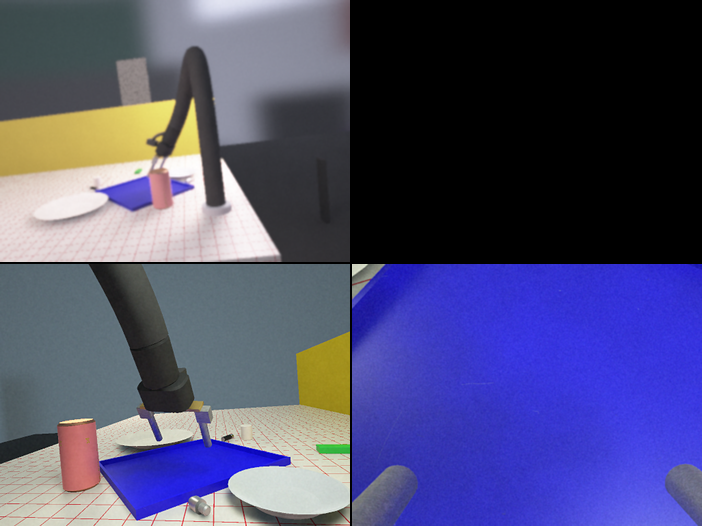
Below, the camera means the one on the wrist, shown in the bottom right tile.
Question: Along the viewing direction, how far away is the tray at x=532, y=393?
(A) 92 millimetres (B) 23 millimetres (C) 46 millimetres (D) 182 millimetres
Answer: D

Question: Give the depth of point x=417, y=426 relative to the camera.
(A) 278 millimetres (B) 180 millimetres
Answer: B

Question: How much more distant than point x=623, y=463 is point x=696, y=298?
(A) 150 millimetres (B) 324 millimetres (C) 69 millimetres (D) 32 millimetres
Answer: D

